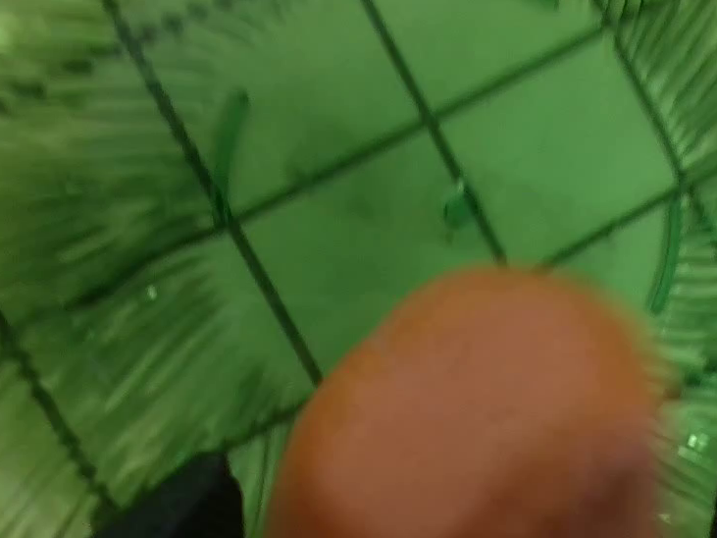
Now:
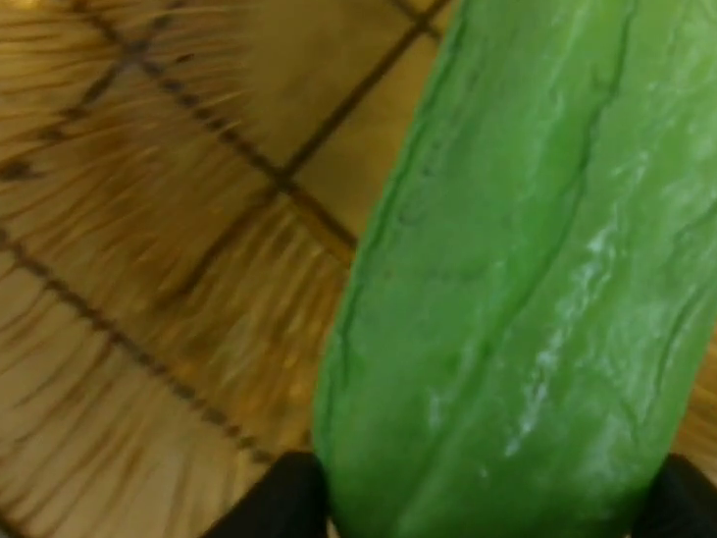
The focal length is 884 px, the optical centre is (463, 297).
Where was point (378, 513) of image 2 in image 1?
moved
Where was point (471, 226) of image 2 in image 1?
out of view
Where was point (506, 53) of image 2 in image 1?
out of view
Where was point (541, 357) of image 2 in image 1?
out of view
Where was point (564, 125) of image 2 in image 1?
out of view
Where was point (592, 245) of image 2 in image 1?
out of view
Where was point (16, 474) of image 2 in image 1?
out of view
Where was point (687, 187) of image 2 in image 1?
out of view
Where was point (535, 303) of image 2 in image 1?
out of view
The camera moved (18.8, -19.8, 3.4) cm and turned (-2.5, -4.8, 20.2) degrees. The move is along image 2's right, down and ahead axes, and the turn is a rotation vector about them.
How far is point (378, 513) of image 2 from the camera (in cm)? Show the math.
Match in image 1: it moved, so can't triangulate
Depth by eye ≈ 10.0 cm
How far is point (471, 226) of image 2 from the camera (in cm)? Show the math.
Match in image 1: out of view, so can't triangulate
Depth by eye ≈ 9.4 cm
